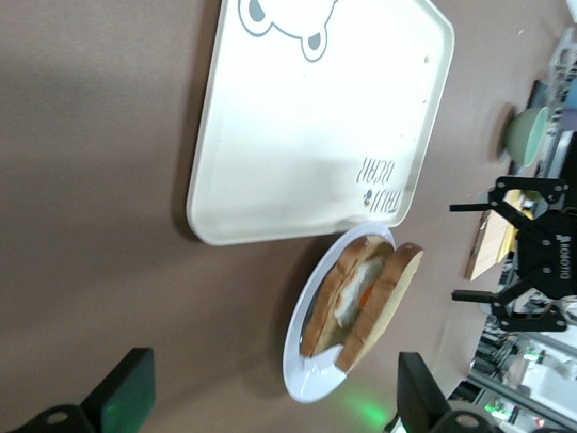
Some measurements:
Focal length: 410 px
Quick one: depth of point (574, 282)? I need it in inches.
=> Depth: 13.3 inches.
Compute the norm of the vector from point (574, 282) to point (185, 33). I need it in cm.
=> approx 35.8 centimeters
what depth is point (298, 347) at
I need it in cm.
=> About 42.2 centimeters from the camera.
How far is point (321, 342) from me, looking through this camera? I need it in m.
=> Roughly 0.447 meters from the viewpoint.
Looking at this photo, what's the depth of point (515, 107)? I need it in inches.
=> Approximately 35.3 inches.
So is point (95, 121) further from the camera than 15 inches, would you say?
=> no
